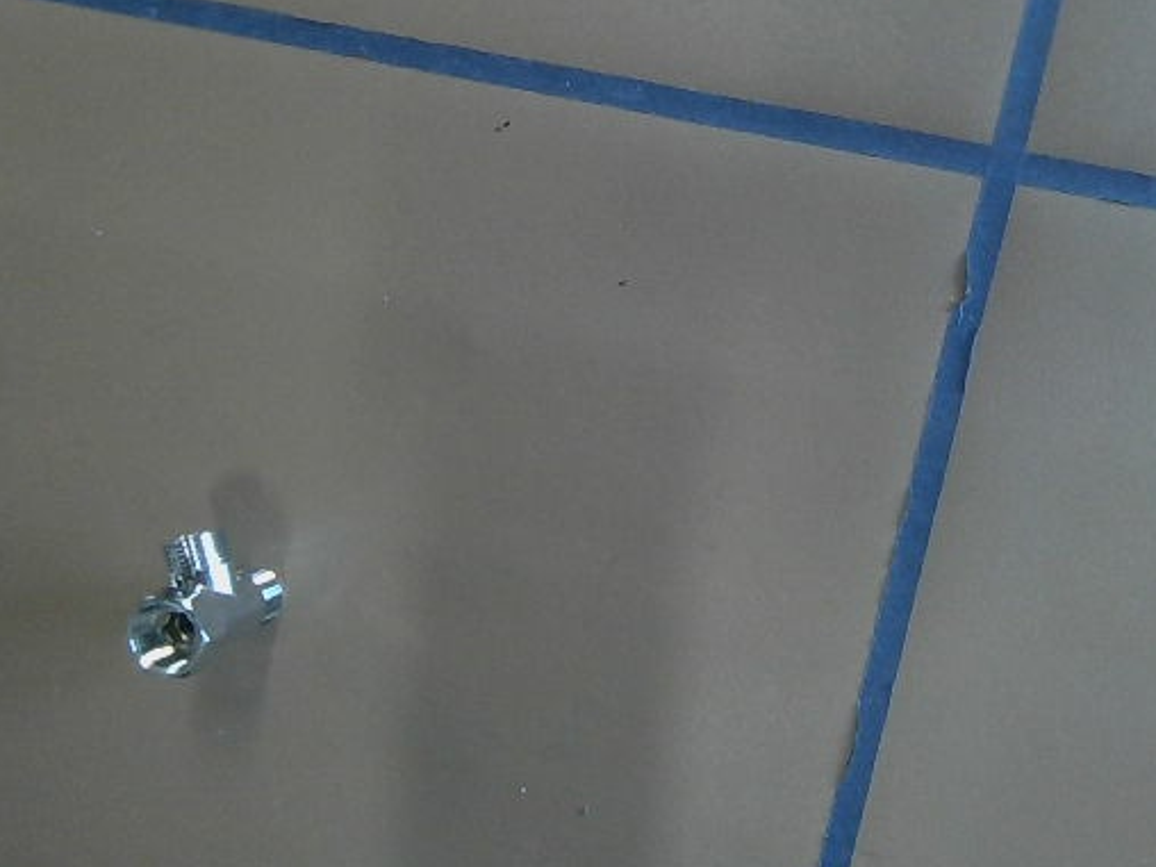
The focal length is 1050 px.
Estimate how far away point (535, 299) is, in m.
0.348
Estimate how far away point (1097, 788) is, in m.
0.334
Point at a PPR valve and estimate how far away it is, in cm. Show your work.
Pixel: (215, 601)
Opposite edges: (128, 643), (237, 568)
Size in pixels = √((237 − 128)² + (643 − 568)²) = 132 px
Actual size ≈ 3.9 cm
Distance from the camera = focal length × actual size / size in pixels = 1050 × 3.9 / 132 = 31.0 cm
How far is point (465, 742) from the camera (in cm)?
35.9
